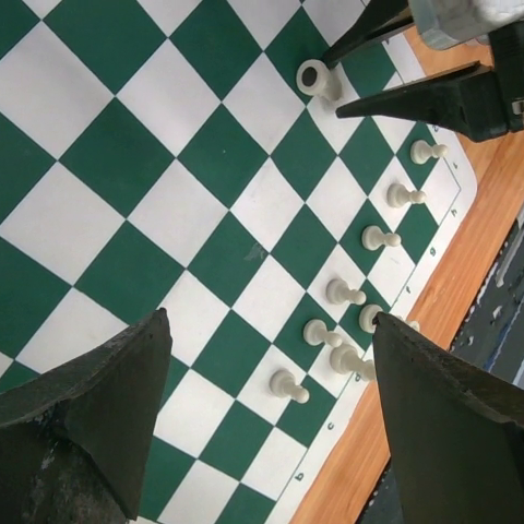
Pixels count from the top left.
Relative to my fingertips, how far to the side is the board at 79,166? Give it in centimeters. Format: JSON Positive means right.
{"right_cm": -8.0}
Relative to my fingertips, how far to the side is the cream-white pawn at 317,335? Give it in centimeters. Format: JSON Use signs: + is right.
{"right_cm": 2.6}
Relative to my fingertips, how far to the side is the white pawn at 285,388? Give it in centimeters. Format: JSON Use signs: + is right.
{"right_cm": 0.7}
Robot, how far forward along the gripper's pointing direction is the board at 79,166 from your fingertips? Give it in centimeters. Format: JSON
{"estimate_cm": 7.4}
